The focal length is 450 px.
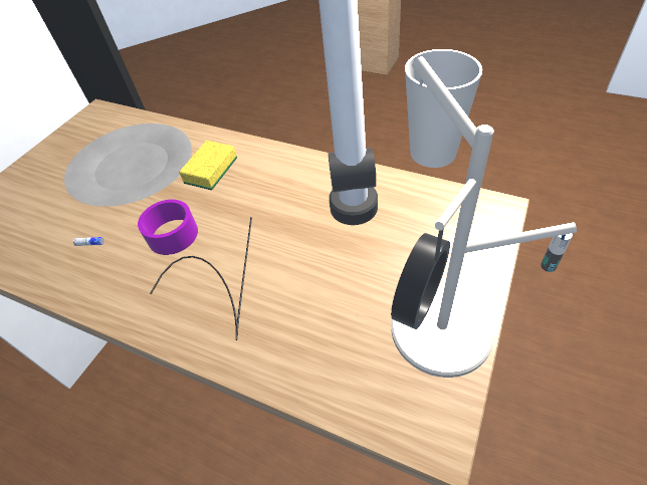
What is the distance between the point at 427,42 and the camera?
2618 mm

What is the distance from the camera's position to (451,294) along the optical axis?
1.940 ft

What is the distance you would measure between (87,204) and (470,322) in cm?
73.8

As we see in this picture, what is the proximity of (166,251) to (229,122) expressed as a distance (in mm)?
1603

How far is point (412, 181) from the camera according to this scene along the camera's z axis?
0.883 m

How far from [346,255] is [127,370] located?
1.031 m

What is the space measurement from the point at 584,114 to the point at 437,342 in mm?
1931

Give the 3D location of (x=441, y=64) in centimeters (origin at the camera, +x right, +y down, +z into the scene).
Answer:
(13.4, -20.1, 50.1)

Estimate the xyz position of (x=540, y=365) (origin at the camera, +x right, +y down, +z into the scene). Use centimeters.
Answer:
(65.2, 36.7, 136.2)

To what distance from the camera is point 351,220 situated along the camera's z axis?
0.810 metres

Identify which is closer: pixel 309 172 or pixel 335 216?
pixel 335 216

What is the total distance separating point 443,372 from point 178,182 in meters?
0.635

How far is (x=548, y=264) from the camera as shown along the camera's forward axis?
55.0 centimetres

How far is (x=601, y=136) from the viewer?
1976 mm

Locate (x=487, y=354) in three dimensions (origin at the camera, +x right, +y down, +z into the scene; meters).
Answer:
(0.231, 0.157, 0.637)

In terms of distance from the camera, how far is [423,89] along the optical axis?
45.4 centimetres

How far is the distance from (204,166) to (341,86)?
37.3 cm

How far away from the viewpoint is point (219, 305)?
743 mm

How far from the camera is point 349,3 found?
1.967 feet
